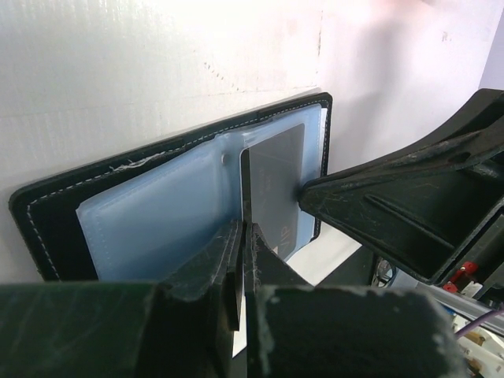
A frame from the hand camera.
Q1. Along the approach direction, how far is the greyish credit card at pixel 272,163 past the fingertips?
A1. Around 0.028 metres

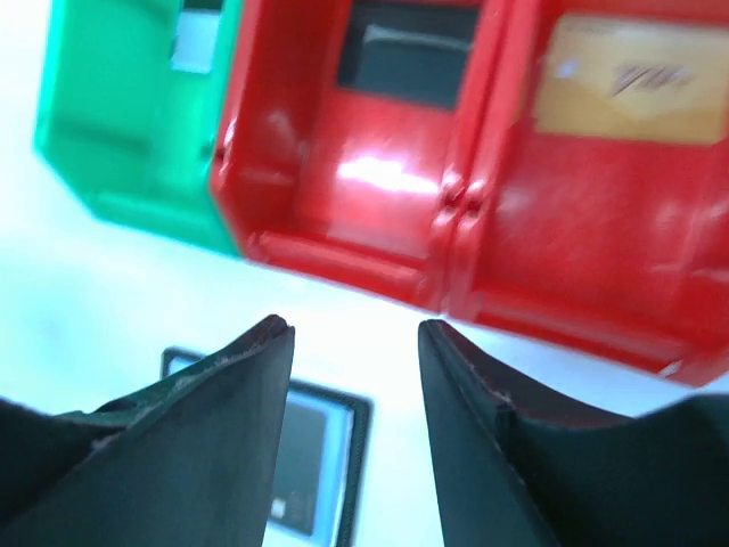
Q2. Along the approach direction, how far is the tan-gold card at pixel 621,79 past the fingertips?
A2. Around 0.137 metres

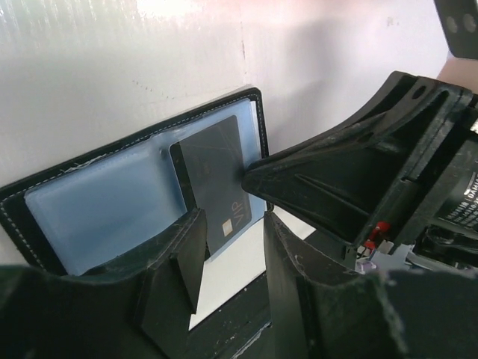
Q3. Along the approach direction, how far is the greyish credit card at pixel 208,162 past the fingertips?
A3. Around 0.041 metres

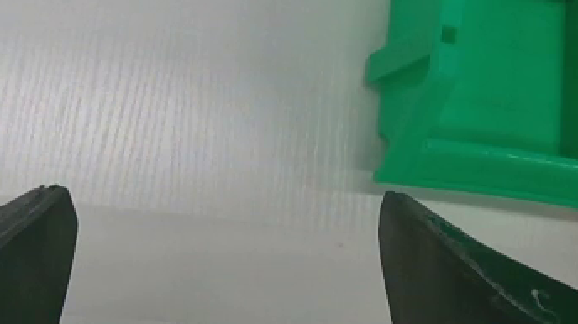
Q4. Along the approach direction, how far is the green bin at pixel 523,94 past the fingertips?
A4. Around 0.147 metres

